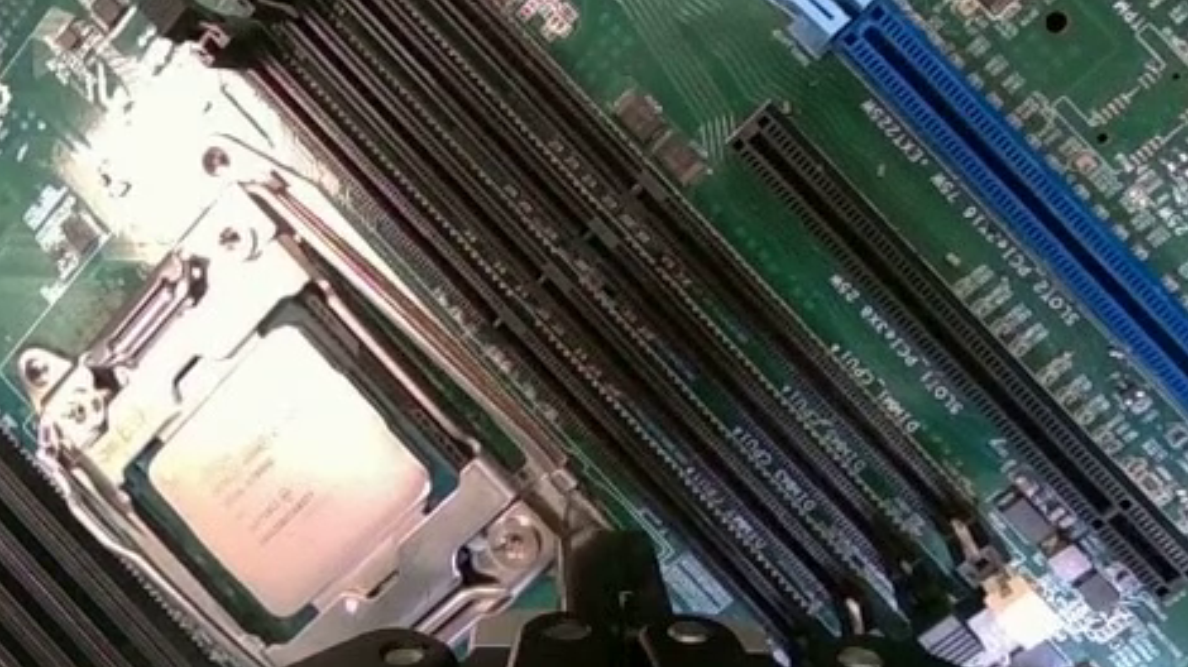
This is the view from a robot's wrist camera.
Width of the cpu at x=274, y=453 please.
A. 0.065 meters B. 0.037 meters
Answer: B
